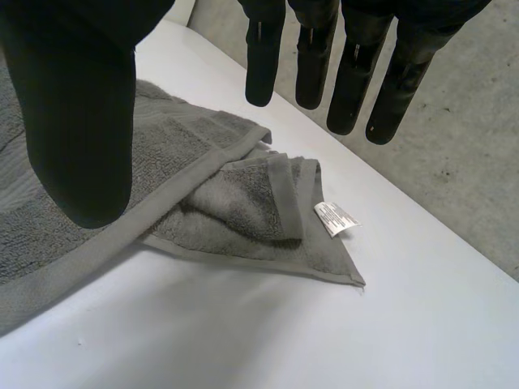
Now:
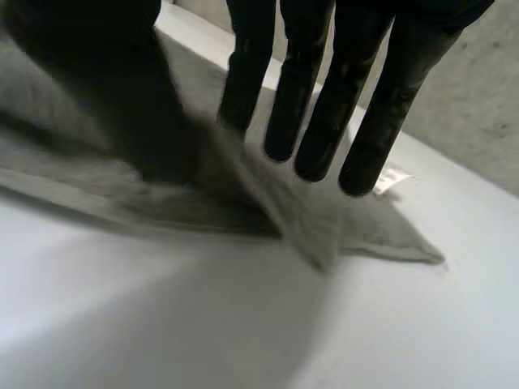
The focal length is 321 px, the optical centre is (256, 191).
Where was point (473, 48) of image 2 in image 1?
[431, 108]
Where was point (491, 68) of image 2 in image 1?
[442, 127]
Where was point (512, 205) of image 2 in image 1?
[443, 239]
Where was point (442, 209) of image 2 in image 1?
[378, 241]
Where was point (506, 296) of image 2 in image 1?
[399, 306]
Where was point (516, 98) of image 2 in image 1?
[458, 153]
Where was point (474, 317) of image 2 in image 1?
[370, 316]
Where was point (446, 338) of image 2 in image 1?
[346, 326]
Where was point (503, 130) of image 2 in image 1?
[447, 177]
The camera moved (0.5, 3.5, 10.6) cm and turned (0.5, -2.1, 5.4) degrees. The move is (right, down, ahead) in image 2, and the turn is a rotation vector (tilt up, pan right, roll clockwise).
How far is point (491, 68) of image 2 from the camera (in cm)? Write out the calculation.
Match in image 1: (442, 127)
Lens distortion: small
Corrected for the turn = (442, 127) rotated by (-0.5, 2.1, -5.4) degrees = (451, 110)
Disparity in y = 110 - 68 = 42 px
Pixels from centre = 110 - 191 = -81 px
Depth = (focal length · move down - pixels from centre · move ahead) / disparity = (321 · 3.5 - (-81) · 10.6) / 42 = (1123.5 - (-858.6)) / 42 = 1982.1 / 42 = 47.2 cm
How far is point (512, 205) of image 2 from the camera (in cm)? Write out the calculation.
Match in image 1: (443, 239)
Lens distortion: small
Corrected for the turn = (443, 239) rotated by (-0.5, 2.1, -5.4) degrees = (463, 224)
Disparity in x = 463 - 512 = -49 px
Pixels from centre = 463 - 256 = 207 px
Depth = (focal length · move right - pixels from centre · move ahead) / disparity = (321 · 0.5 - 207 · 10.6) / (-49) = (160.5 - 2194.2) / (-49) = -2033.7 / (-49) = 41.5 cm
